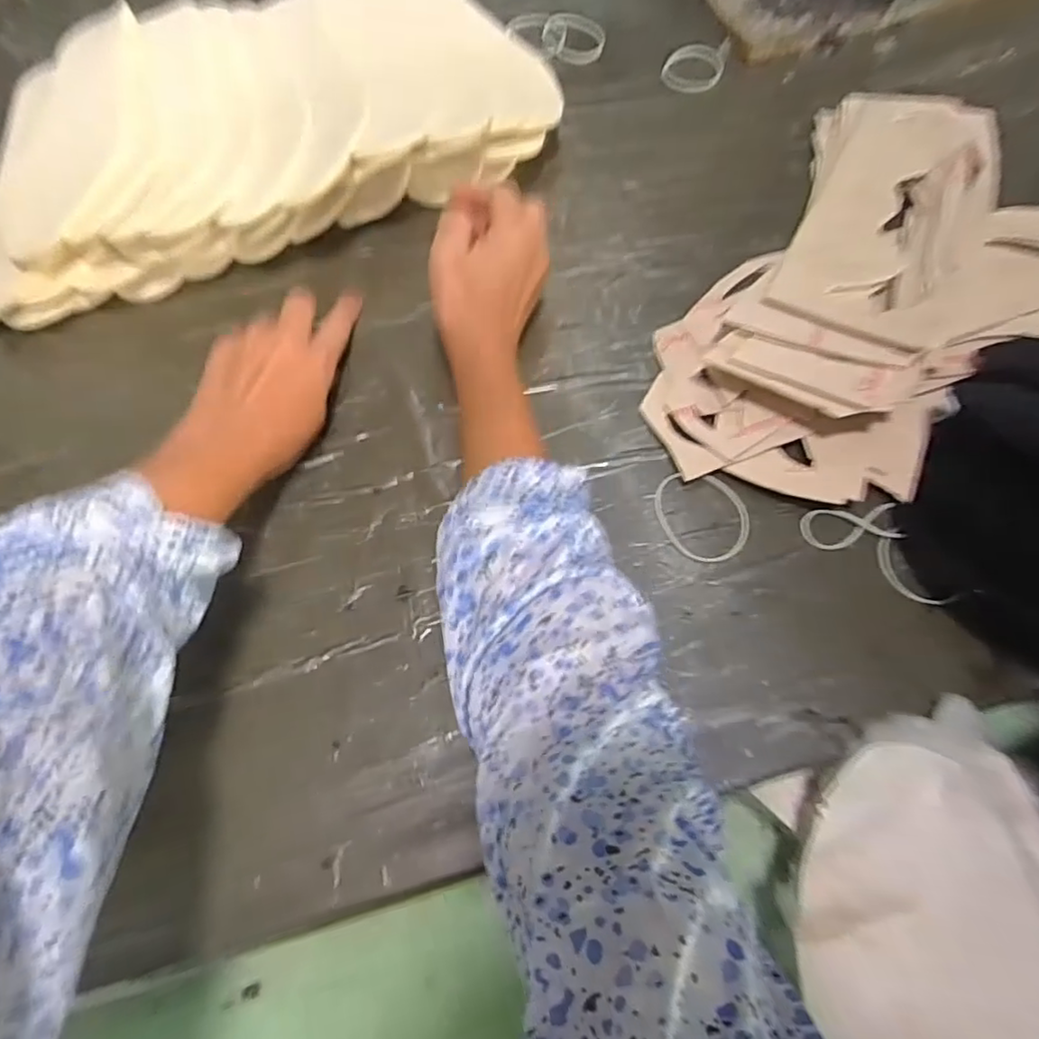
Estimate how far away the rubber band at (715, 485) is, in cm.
37.5
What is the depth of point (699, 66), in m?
0.542
